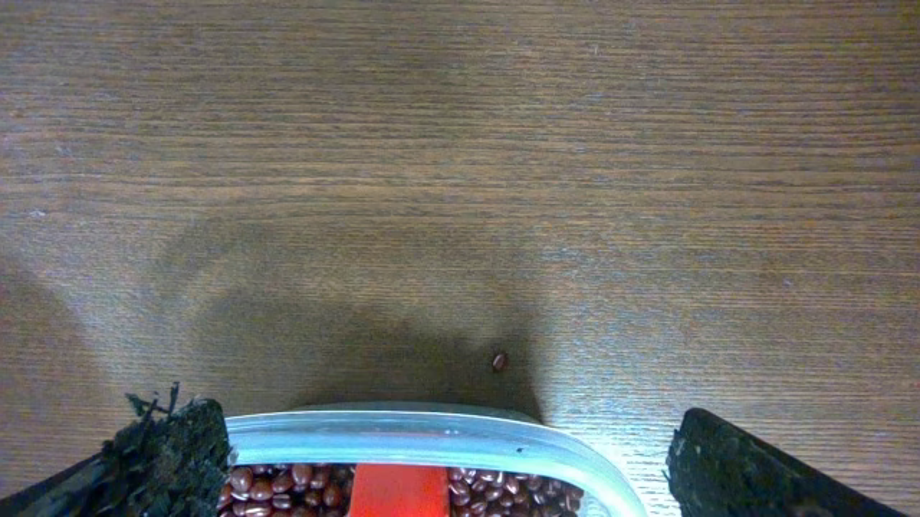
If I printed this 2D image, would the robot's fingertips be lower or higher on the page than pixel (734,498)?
Higher.

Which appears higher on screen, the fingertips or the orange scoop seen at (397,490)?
The fingertips.

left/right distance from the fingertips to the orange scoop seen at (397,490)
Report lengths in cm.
1.9 centimetres to the left.

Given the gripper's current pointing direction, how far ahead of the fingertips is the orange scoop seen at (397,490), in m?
0.032 metres.

